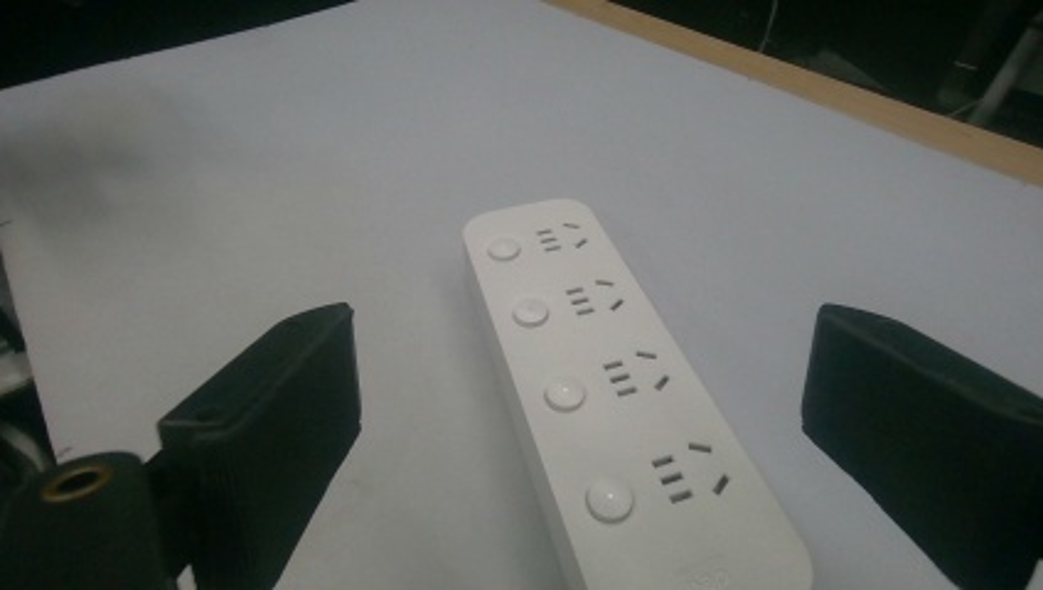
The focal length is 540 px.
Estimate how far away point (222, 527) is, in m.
0.060
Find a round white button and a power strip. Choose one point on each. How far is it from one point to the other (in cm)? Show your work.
Round white button: pixel (611, 497), depth ≈ 17.0 cm
Power strip: pixel (667, 519), depth ≈ 16.6 cm
Gap in the image plane ≈ 1.8 cm
Depth gap = 17.0 - 16.6 = 0.4 cm
Distance = √(gap in the image plane² + depth gap²) = √(1.8² + 0.4²) = 1.8 cm
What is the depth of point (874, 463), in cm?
8.1
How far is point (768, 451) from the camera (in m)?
0.217
